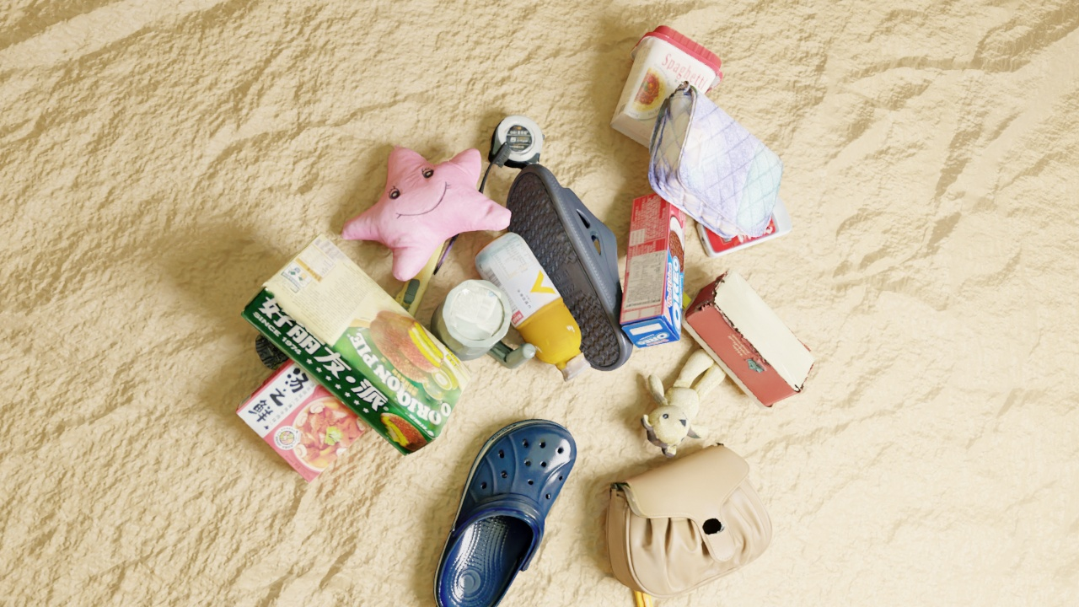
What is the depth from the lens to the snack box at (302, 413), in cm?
85.7
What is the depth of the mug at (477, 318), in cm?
90.4
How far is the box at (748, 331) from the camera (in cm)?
98.4
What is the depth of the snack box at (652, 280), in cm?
94.6
